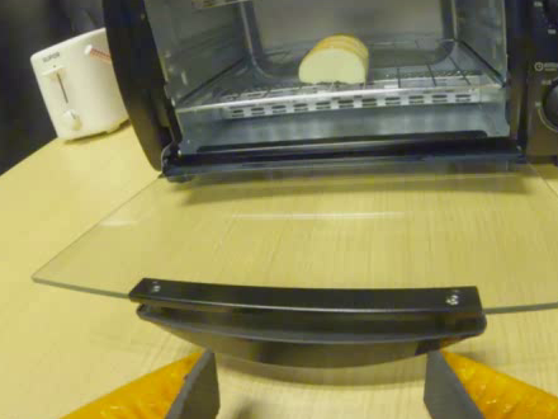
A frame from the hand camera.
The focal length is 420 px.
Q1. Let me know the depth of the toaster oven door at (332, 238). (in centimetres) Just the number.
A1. 27.1

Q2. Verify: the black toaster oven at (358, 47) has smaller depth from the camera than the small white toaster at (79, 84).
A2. yes

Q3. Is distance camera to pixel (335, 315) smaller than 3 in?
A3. no

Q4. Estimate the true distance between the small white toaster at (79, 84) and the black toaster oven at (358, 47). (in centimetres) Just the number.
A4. 40.4

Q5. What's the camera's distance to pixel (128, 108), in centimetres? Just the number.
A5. 30.6

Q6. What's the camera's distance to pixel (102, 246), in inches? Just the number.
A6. 12.5

